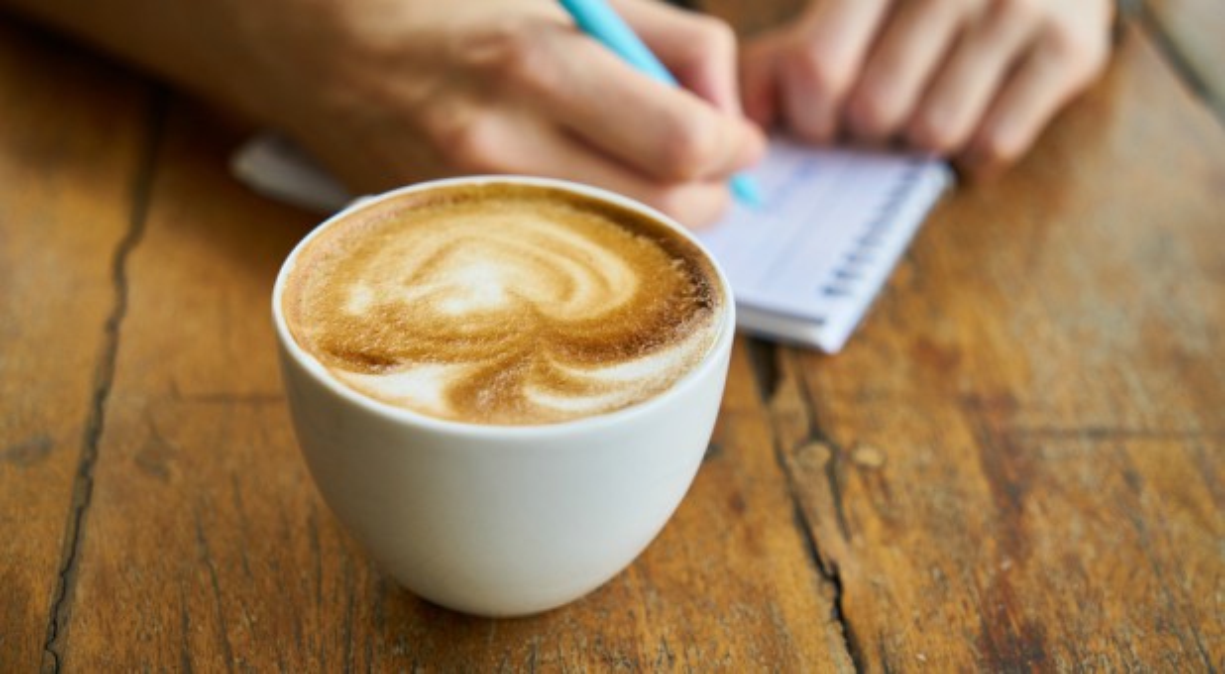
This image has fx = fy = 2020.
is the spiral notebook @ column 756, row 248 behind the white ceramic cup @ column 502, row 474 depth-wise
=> yep
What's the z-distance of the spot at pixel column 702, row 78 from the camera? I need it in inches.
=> approx. 24.0 inches
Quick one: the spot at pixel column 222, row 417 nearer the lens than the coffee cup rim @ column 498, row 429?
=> nope
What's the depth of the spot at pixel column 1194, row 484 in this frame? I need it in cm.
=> approx. 51.8 centimetres
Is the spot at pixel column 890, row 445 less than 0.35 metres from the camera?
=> nope
